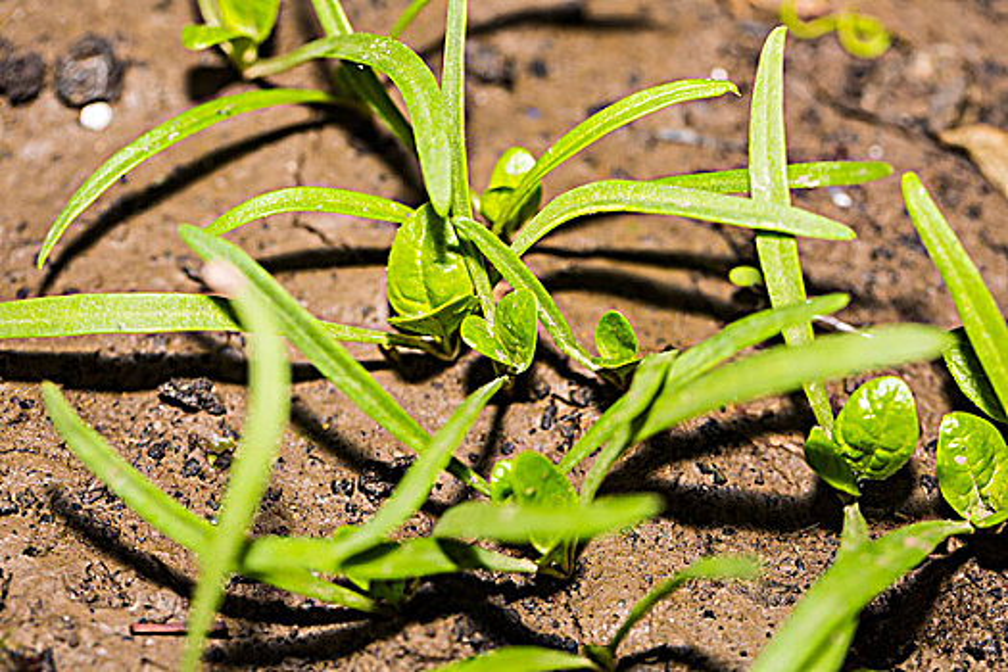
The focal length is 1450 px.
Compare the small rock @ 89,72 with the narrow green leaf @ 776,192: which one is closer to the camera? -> the narrow green leaf
